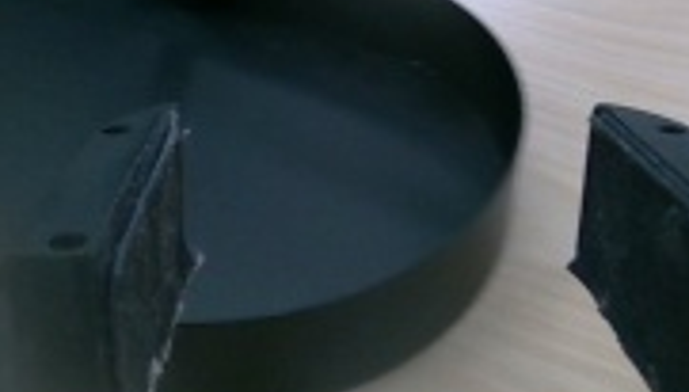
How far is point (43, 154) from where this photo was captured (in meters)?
0.237

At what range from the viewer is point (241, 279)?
0.659 ft

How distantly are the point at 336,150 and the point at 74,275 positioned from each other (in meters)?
0.171

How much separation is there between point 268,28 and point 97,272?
0.754 feet

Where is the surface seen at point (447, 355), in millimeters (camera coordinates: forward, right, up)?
(189, 22, -35)

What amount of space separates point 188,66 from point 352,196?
84 millimetres

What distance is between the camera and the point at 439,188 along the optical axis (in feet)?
0.739

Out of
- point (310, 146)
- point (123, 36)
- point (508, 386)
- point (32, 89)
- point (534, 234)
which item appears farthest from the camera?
point (123, 36)

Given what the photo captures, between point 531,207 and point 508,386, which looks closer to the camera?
point 508,386

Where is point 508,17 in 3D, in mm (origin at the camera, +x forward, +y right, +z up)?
(303, 60, 66)

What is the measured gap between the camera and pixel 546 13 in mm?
305

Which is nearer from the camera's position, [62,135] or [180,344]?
[180,344]

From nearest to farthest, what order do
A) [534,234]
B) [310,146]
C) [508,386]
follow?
[508,386], [534,234], [310,146]

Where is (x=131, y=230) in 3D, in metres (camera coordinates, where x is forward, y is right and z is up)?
(0.077, -0.020, -0.003)

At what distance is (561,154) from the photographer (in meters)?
0.243

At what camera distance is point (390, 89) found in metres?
0.260

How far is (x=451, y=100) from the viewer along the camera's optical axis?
254mm

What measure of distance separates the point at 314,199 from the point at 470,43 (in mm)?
67

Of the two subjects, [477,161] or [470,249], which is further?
[477,161]

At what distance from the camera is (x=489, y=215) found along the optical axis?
18.1 cm

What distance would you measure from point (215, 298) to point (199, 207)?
0.033 meters

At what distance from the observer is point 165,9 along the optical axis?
0.299 meters

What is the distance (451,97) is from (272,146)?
0.058 metres
